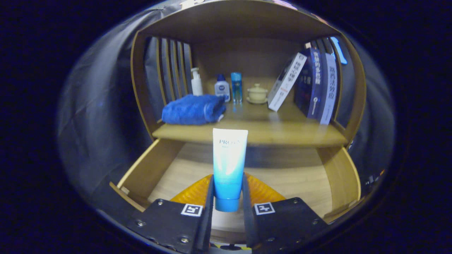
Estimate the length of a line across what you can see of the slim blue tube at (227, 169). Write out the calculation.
True span ≈ 3.4 cm
Endpoints: (213, 169), (243, 171)
Span in pixels = √((243 − 213)² + (171 − 169)²) = 30 px
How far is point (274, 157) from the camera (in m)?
0.322
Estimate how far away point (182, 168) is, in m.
0.309
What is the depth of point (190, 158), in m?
0.347
